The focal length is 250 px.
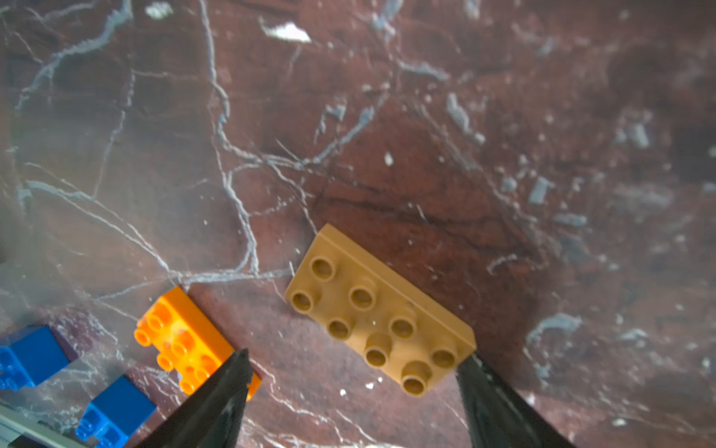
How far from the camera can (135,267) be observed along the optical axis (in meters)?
0.132

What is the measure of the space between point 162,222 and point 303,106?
3.45 inches

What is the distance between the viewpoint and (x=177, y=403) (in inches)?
6.41

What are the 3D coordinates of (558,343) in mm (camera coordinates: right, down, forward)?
(70, 39, 85)

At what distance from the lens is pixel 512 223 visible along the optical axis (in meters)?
0.077

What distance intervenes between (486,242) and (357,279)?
44 millimetres

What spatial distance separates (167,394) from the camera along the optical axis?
163 millimetres

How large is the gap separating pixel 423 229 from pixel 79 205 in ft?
0.560

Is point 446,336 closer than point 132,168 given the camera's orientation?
Yes

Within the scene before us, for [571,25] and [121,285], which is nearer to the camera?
[571,25]

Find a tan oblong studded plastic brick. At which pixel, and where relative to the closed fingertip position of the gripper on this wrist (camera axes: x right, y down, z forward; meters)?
(381, 322), offset (0.010, -0.017, -0.006)

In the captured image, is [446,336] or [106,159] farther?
[106,159]

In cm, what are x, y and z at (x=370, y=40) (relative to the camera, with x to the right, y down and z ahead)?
(0.5, -4.8, 7.2)

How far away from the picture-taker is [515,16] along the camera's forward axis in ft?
0.205

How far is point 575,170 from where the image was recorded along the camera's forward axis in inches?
2.71

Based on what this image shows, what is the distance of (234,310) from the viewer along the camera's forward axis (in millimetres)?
122

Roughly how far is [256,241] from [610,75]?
11.9cm

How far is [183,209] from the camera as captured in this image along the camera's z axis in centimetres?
11.1
